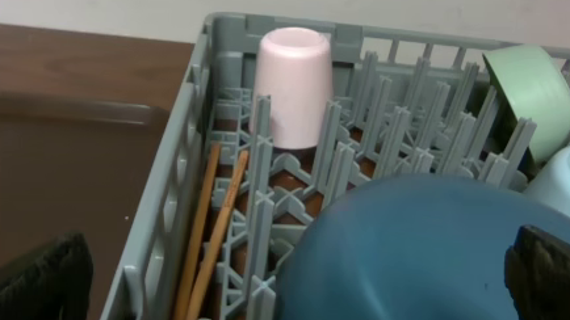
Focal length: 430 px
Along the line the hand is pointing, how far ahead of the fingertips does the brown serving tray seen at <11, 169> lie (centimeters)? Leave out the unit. 21.7
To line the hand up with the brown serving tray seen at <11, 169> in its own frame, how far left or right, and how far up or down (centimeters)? 22.8 to the left, 11.5 down
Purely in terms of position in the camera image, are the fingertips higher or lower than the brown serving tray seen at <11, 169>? lower
